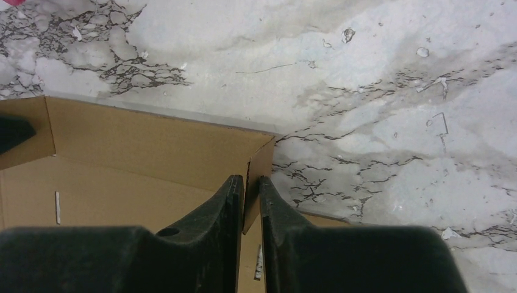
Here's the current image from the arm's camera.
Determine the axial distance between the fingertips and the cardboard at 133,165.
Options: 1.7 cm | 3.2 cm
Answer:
3.2 cm
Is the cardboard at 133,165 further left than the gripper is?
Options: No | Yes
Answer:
Yes
